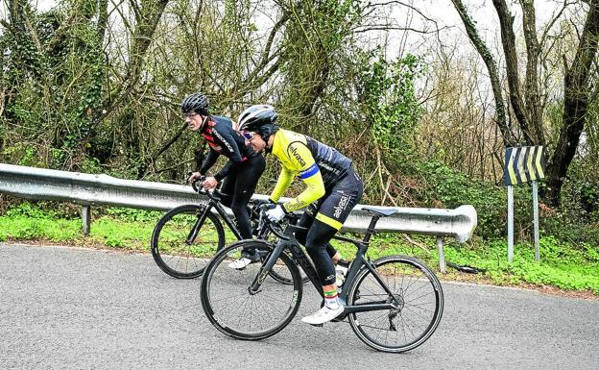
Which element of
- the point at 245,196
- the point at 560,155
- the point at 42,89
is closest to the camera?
the point at 245,196

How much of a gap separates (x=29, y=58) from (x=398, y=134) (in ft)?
23.8

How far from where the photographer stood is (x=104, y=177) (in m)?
7.82

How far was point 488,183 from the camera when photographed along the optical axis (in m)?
13.9

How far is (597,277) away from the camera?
381 inches

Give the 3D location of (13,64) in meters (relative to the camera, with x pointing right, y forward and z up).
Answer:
(-5.45, 11.30, 2.29)

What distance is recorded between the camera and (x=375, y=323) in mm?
5289

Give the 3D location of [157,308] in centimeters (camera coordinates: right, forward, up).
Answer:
(-131, 547, -114)

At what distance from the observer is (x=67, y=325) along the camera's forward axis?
4930mm

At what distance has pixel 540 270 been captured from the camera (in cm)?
830

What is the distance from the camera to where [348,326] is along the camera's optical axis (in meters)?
5.63

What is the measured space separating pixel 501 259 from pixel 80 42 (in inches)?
339

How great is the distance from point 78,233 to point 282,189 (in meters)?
3.69

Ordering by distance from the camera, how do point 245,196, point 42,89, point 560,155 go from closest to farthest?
point 245,196, point 42,89, point 560,155

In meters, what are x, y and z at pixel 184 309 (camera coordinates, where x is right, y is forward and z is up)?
(-1.07, 5.50, -1.16)

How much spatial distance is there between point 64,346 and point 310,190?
2.26 metres

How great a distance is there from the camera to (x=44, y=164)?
34.0ft

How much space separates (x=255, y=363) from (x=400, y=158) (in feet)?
25.5

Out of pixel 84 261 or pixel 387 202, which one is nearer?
pixel 84 261

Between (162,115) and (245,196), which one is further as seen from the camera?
(162,115)

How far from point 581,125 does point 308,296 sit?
11106 millimetres

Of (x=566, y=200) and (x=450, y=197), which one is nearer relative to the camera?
(x=450, y=197)

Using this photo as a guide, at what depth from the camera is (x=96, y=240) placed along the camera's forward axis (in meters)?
7.65
